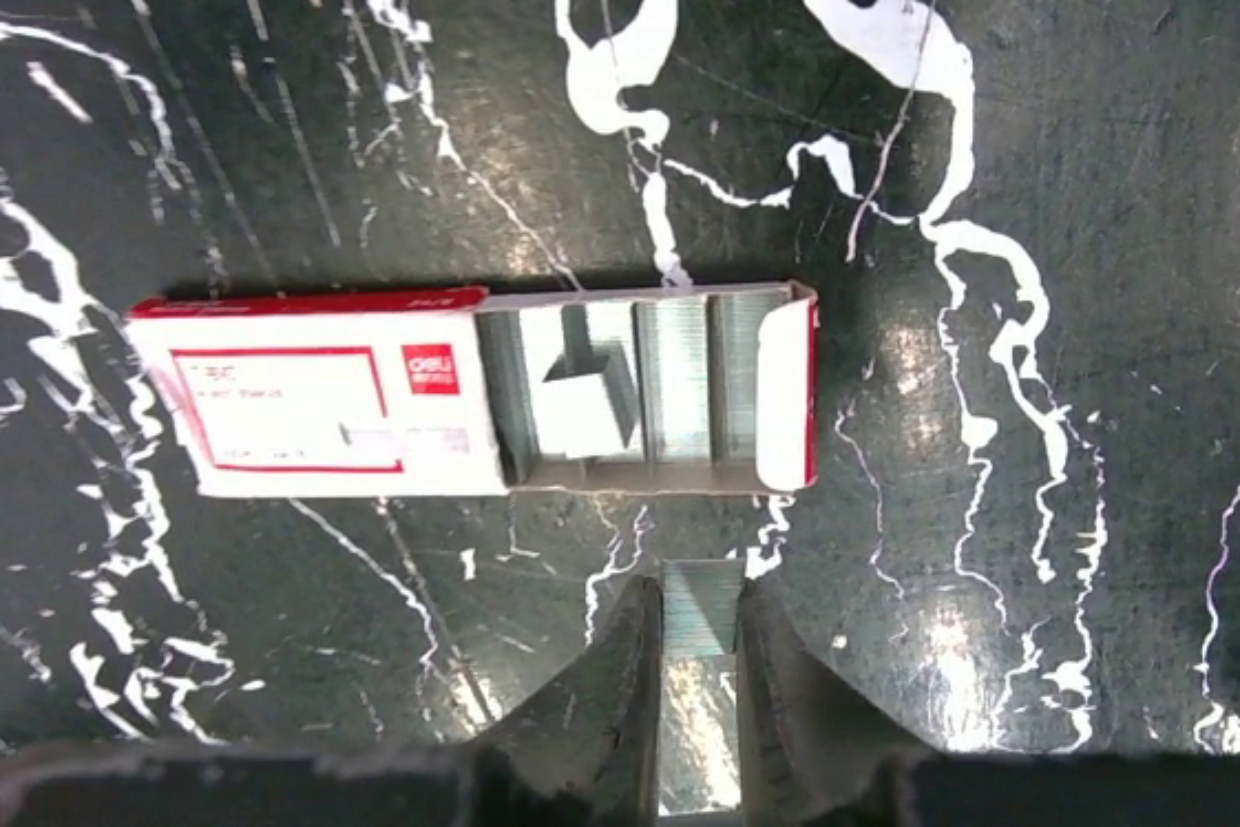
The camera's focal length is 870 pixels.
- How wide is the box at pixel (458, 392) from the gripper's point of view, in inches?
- About 1.6 in.
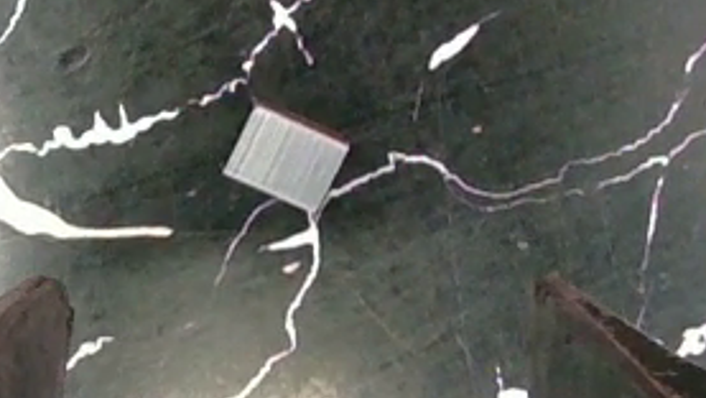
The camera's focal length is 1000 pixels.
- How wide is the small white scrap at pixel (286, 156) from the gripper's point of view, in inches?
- About 0.7 in.
